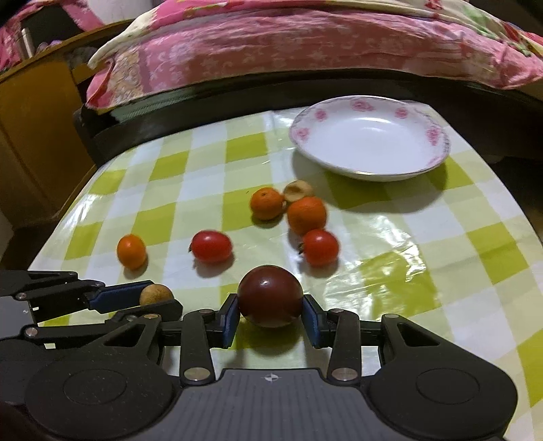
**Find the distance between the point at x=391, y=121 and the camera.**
28.2 centimeters

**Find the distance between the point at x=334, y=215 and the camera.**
22.3 centimeters

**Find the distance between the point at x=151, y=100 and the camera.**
35.4 centimeters

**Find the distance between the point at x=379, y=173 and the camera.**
19.6 centimeters

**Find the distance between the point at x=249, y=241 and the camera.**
22.3 centimeters

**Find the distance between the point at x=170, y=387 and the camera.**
4.7 centimeters

